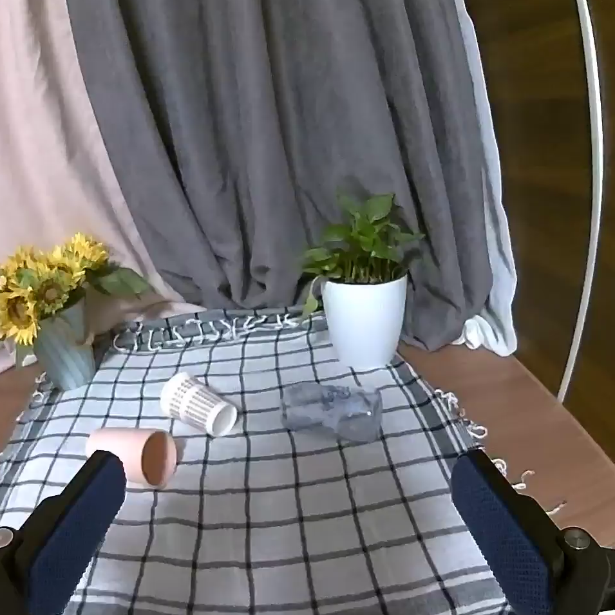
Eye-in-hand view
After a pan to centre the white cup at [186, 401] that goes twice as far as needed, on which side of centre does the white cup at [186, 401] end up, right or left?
Right

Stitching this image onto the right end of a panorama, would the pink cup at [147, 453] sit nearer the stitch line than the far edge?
Yes

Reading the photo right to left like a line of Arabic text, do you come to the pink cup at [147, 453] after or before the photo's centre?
After

